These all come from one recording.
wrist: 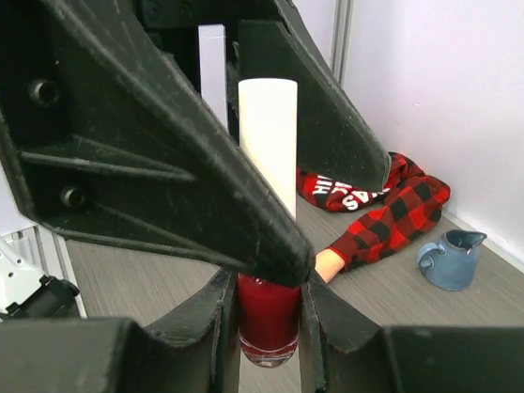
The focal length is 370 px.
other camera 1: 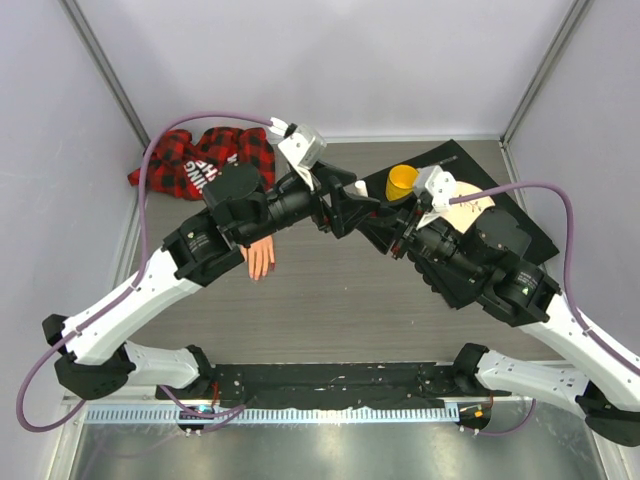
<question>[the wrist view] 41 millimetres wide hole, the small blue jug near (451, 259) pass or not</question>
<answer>No</answer>
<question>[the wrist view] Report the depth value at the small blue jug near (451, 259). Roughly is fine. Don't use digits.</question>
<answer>Six hundred eleven millimetres</answer>
